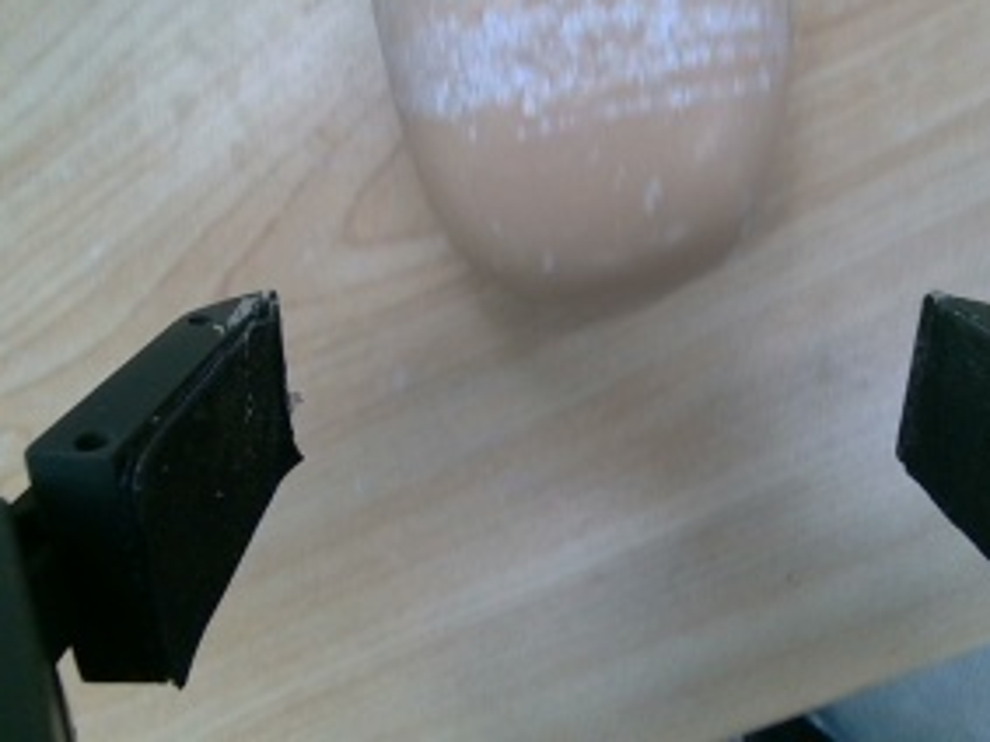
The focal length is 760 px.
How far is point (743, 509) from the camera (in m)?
0.143
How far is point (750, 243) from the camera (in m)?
0.131
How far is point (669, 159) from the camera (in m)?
0.102
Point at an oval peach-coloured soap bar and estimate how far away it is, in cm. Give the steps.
Position in the image: (582, 15)
Opposite edges: (397, 98), (781, 98)
Apparent size = 781 - 397 = 384 px
Real size: about 5.4 cm
Depth = focal length * real size / apparent size = 760 * 5.4 / 384 = 10.7 cm
